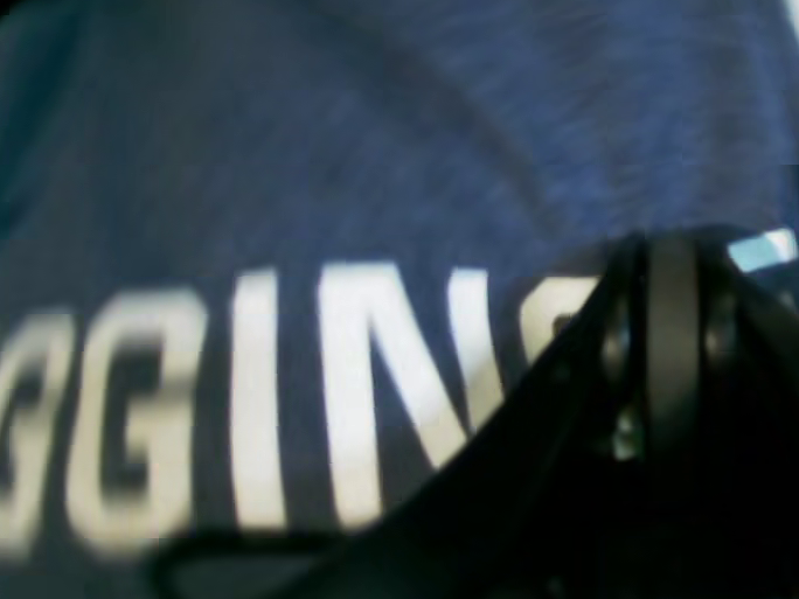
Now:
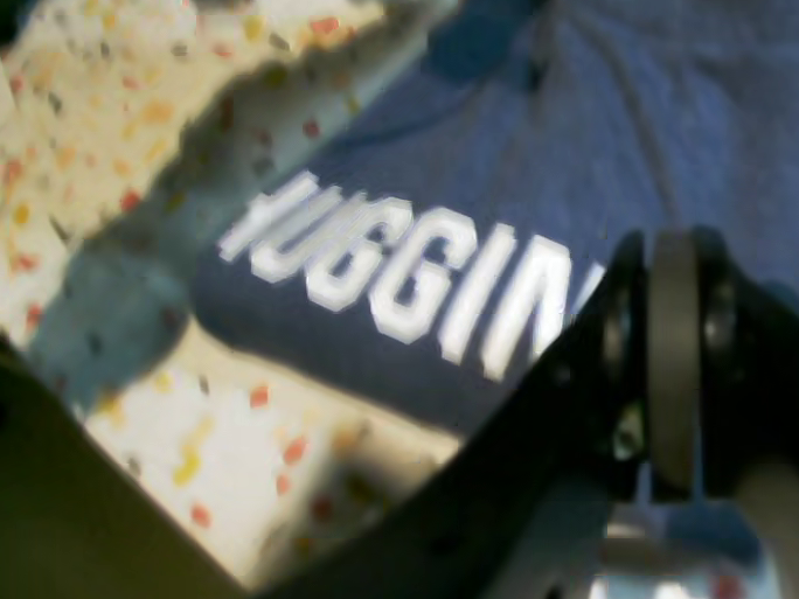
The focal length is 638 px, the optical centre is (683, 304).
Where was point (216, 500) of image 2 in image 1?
out of view
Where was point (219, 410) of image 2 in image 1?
out of view
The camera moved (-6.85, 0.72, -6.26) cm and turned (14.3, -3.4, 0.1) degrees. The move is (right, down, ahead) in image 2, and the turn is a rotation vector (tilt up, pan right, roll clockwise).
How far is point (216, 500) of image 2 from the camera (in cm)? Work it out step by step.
In image 1: out of view, so can't triangulate
Depth: about 23.9 cm
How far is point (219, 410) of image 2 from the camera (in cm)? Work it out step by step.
In image 1: out of view, so can't triangulate
Depth: about 25.0 cm
